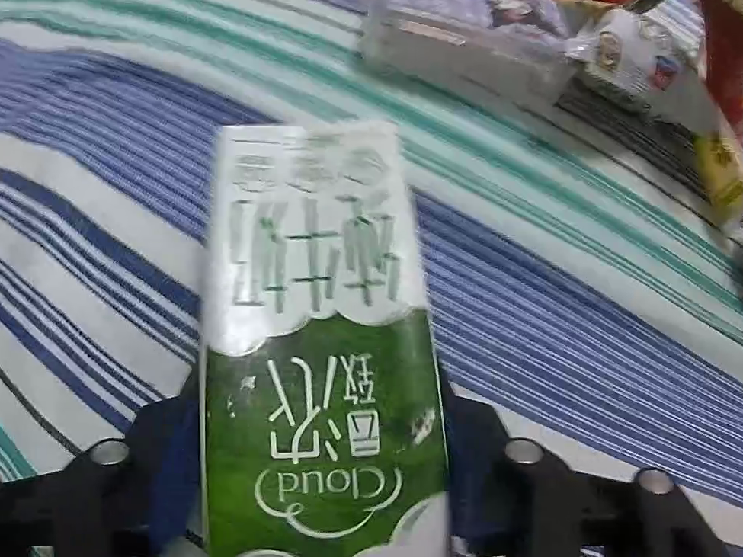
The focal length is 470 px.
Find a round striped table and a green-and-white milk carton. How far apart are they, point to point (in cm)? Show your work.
Round striped table: pixel (30, 168), depth: about 15.4 cm
Green-and-white milk carton: pixel (315, 351), depth: about 9.6 cm
Gap across the image: about 12.3 cm
Depth gap = 15.4 - 9.6 = 5.8 cm
Distance = sqrt(gap across the image^2 + depth gap^2) = sqrt(12.3^2 + 5.8^2) = 13.6 cm
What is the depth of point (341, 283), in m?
0.10
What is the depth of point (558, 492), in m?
0.07
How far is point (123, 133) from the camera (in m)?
0.16
